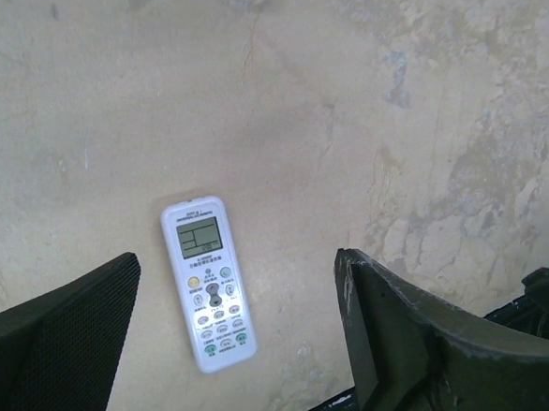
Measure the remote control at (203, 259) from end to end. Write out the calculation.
True span ≈ 13.1 cm
Edges: (189, 200), (229, 365)
Span in the image = √((229 − 189)² + (365 − 200)²) = 170 px
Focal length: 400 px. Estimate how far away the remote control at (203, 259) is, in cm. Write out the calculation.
Depth = focal length × true span ÷ span in the image = 400 × 13.1 ÷ 170 = 30.8 cm
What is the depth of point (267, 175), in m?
0.343
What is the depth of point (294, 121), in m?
0.352
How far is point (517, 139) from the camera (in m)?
0.443
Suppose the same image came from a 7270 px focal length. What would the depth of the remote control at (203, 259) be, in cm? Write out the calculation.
Depth = focal length × true span ÷ span in the image = 7270 × 13.1 ÷ 170 = 560.2 cm
